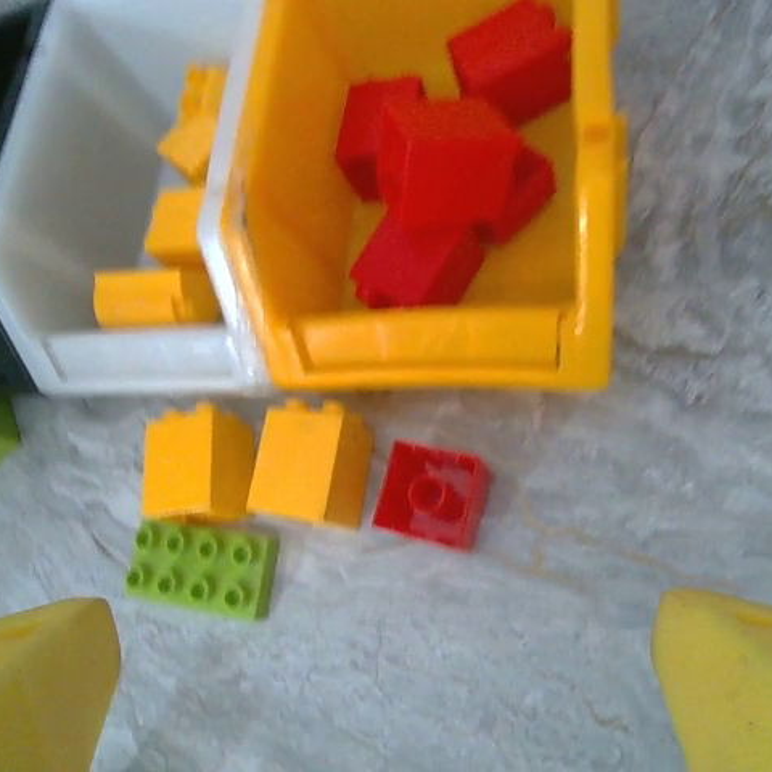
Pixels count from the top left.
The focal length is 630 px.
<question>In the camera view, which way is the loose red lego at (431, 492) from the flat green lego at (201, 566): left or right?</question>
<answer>right</answer>
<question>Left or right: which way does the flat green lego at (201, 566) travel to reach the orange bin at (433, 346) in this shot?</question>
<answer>right</answer>
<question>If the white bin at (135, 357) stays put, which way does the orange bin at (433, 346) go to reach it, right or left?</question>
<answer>left</answer>
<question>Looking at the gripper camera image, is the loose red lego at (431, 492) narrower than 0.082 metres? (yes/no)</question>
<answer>yes</answer>
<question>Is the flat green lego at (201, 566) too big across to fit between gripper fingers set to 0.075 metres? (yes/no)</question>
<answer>no</answer>
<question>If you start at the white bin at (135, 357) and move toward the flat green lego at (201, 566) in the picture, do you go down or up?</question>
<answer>down</answer>
